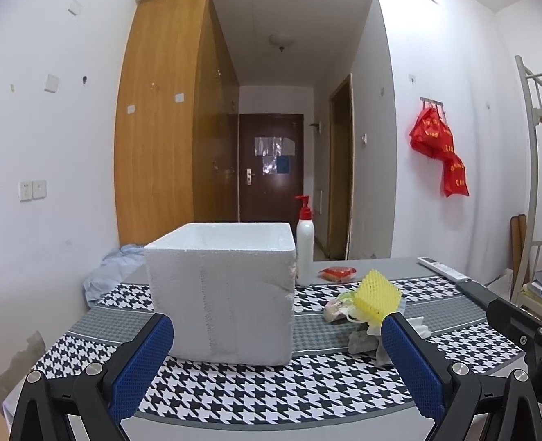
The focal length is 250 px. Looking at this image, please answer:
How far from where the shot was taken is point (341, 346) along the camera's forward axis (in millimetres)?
322

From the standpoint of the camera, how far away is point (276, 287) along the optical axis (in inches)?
10.66

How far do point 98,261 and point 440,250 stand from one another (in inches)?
88.77

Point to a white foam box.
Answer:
(224, 294)

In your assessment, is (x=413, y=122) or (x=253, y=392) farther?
(x=413, y=122)

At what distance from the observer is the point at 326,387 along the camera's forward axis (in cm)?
24.2

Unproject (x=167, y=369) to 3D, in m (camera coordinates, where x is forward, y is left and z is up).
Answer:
(0.266, 0.138, -0.191)

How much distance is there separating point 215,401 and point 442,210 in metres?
1.749

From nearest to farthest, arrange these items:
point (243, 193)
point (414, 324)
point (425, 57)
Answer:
point (414, 324)
point (425, 57)
point (243, 193)

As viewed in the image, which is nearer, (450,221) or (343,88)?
(450,221)

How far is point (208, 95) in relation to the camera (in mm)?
1762

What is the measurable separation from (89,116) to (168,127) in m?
0.529

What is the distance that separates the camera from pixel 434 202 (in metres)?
1.422

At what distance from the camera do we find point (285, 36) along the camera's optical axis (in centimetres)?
213.6

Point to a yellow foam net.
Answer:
[377,296]

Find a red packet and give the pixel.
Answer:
(338, 273)

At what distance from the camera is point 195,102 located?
1444mm

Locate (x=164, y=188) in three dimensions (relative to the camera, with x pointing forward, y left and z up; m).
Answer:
(1.491, 0.674, 0.212)

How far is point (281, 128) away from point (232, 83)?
3.789 ft

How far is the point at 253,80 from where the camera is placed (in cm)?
349.7
